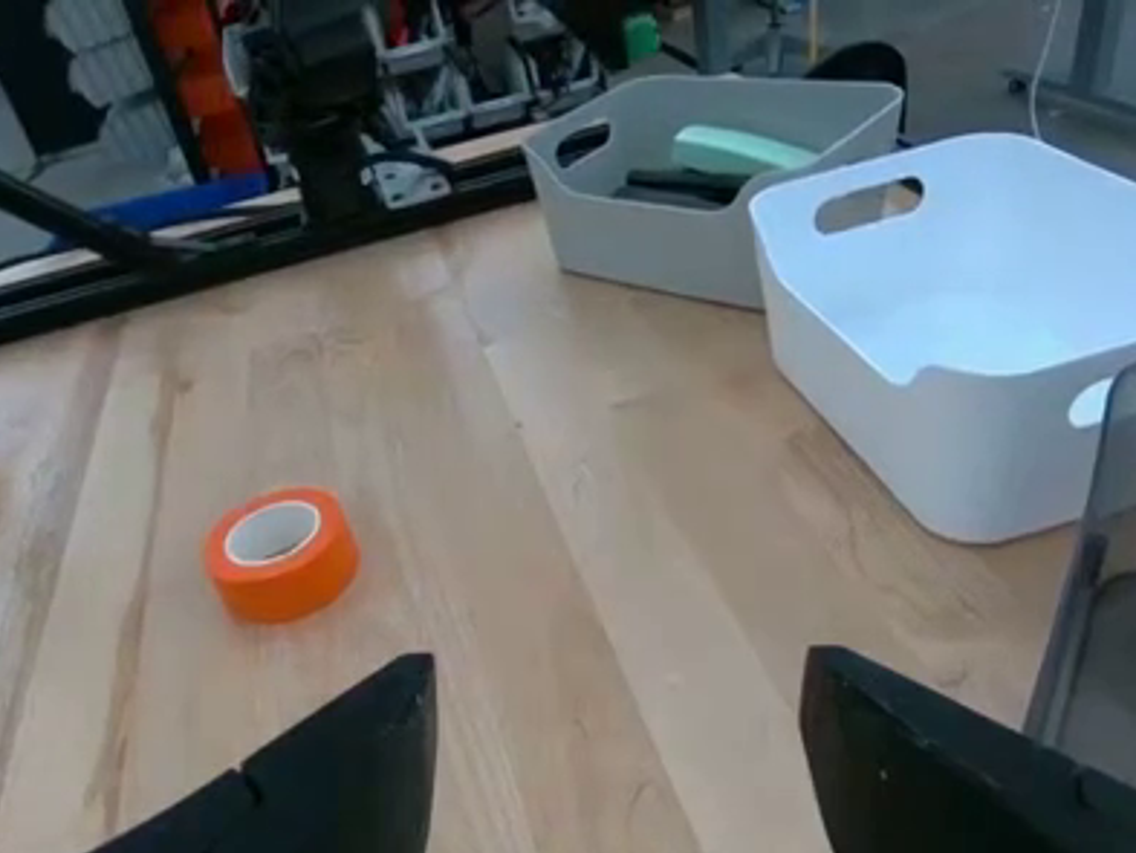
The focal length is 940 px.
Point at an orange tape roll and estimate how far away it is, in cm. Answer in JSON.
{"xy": [281, 545], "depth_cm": 40.7}
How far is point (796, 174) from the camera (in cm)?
46.2
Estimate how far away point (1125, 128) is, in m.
2.727
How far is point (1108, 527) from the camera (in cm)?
31.4
